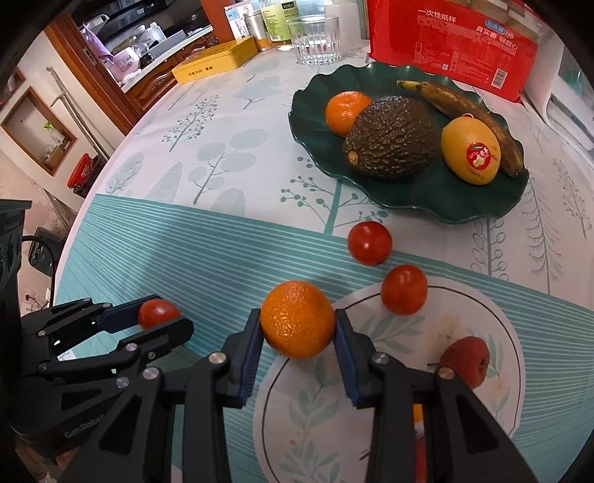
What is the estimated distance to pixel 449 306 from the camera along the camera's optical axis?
12.3 centimetres

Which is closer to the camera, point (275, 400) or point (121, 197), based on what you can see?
point (275, 400)

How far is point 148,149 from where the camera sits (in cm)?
26.8

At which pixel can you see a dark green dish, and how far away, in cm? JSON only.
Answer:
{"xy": [420, 190], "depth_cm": 14.7}

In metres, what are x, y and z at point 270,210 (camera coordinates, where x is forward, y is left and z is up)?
(0.175, 0.021, 0.035)

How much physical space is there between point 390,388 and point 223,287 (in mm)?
131

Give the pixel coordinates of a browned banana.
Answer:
(468,108)

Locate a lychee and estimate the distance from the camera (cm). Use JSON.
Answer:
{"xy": [466, 359], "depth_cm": 8.8}

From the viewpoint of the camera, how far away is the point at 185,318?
13.0 cm

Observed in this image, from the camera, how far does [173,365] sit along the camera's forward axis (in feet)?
0.470

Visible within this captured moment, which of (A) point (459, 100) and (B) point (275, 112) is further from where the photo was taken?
(B) point (275, 112)

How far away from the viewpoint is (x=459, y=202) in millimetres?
135

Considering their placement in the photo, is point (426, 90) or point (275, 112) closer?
point (426, 90)

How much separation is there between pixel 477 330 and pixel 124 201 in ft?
1.283

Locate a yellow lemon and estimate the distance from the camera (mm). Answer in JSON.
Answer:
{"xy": [470, 154], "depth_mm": 115}

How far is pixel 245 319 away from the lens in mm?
147

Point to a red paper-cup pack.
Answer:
(453, 41)

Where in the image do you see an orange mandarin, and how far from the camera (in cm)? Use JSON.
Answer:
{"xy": [297, 320], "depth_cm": 9.8}

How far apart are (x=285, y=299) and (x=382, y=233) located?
0.069 metres

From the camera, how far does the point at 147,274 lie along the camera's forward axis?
17.9 cm

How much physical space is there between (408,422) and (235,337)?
0.077 metres

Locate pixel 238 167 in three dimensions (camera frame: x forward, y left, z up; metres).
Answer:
(0.201, 0.057, 0.085)

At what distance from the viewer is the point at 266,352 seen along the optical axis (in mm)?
137
